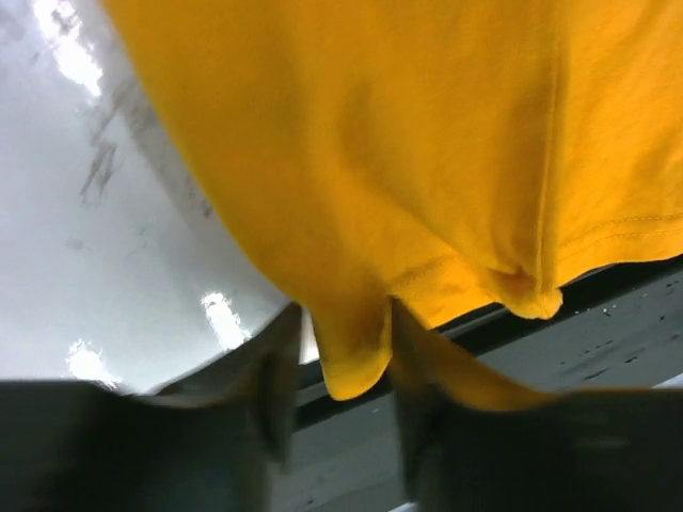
The surface at column 629, row 53 appears at a camera distance of 12.8 cm.
The range offset of the surface at column 573, row 315 beyond the surface at column 249, row 52 is 11.7 cm.
The depth of the surface at column 462, row 126 is 11.7 cm.
The surface at column 364, row 193 and the surface at column 573, row 315 are 14.8 cm apart.
